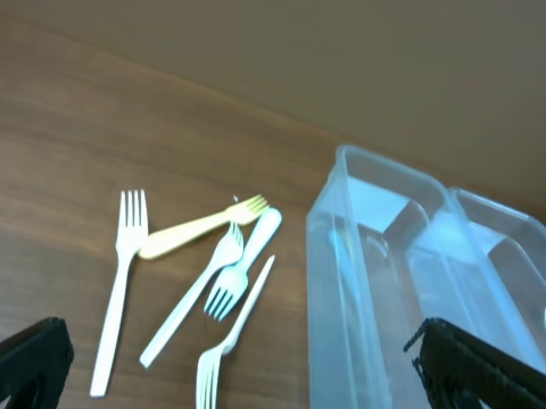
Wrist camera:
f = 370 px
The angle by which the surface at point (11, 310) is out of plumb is 90 deg.
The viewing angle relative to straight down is 53 deg.
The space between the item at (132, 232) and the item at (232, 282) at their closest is 0.061 meters.
